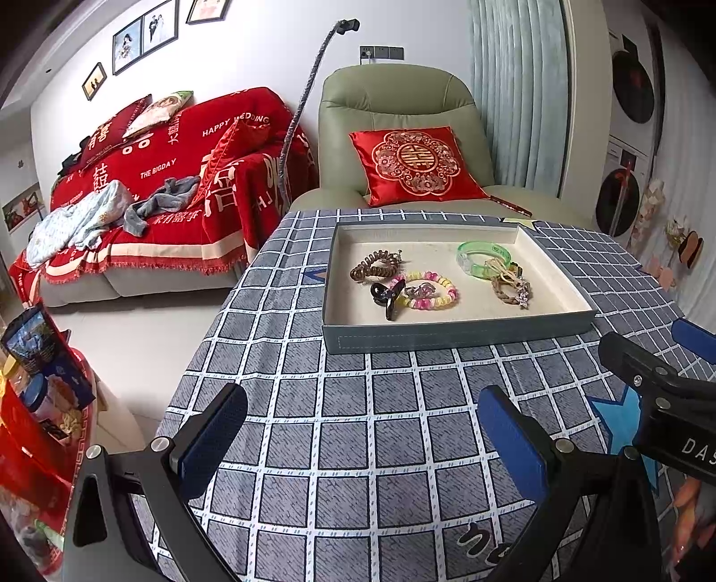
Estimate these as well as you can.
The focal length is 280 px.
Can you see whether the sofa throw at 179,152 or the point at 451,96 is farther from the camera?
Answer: The sofa throw at 179,152.
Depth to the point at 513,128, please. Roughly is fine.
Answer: Approx. 91 centimeters.
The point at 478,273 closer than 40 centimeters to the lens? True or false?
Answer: True.
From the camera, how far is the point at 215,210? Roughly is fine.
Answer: Approx. 76 centimeters.
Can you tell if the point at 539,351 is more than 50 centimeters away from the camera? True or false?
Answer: False.
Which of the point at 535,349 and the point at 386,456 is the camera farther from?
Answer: The point at 535,349.
